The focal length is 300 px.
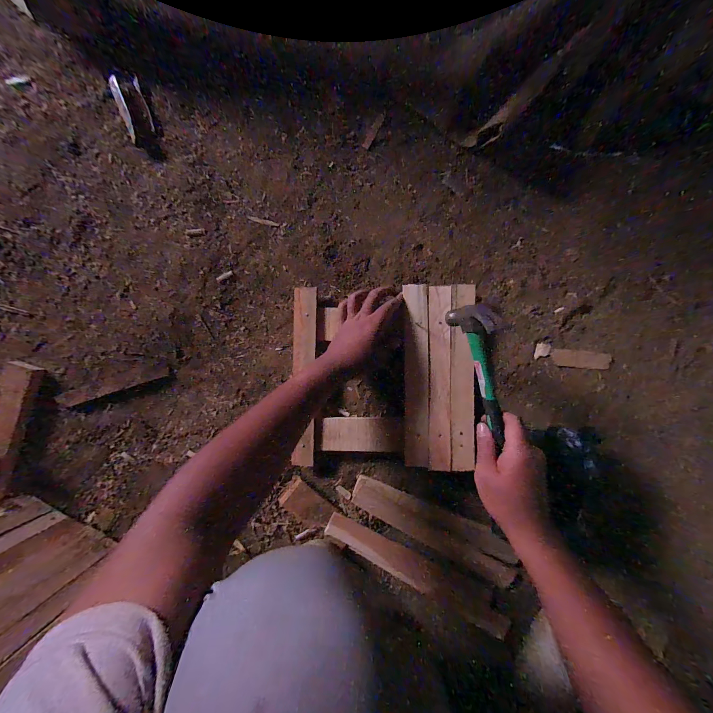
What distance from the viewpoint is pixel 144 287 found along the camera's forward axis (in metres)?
0.515

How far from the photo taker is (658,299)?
1.479ft

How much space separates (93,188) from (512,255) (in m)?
0.710

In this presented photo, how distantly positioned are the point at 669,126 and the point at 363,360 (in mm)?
500

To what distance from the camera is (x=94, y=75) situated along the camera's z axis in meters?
0.492

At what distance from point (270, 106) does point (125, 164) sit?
26.7 cm

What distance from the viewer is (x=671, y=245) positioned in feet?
1.387

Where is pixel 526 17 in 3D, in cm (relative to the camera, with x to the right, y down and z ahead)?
(21.8, -43.5, 39.1)

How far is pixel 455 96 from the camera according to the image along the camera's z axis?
45.7 centimetres

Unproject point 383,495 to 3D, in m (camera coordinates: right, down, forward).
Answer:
(0.046, 0.235, 0.517)

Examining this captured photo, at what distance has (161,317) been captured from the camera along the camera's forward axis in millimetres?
519

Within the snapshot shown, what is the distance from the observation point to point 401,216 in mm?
501

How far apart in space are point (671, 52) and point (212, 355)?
2.404ft

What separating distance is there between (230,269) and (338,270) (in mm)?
185

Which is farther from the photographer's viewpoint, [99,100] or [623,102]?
[99,100]

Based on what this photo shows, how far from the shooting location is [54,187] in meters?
0.512

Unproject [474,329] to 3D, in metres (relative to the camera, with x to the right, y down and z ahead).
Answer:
(0.149, -0.034, 0.384)

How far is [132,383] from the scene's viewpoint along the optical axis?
1.694 ft

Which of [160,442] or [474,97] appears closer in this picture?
[474,97]

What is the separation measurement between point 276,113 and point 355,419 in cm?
51.7

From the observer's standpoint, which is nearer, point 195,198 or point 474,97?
point 474,97
